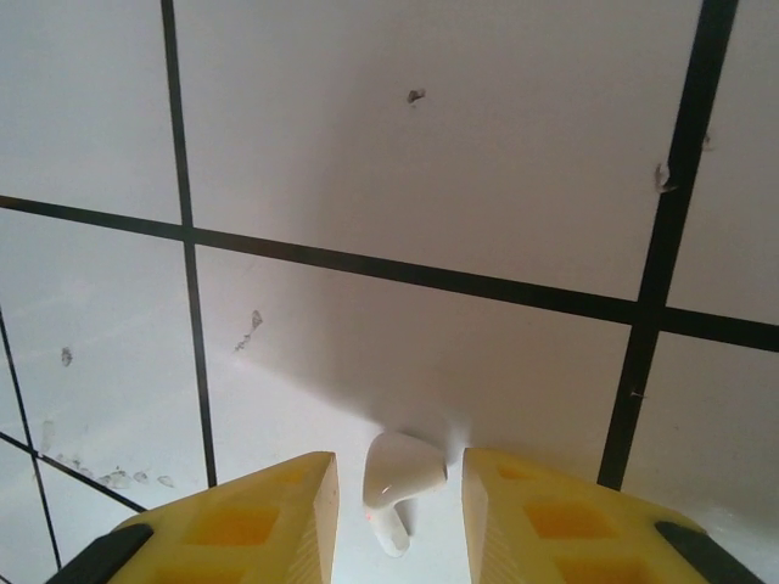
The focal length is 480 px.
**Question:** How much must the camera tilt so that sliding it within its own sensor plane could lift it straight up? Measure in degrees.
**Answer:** 59 degrees

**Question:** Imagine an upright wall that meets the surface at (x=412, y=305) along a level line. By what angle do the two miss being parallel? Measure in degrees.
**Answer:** 90 degrees

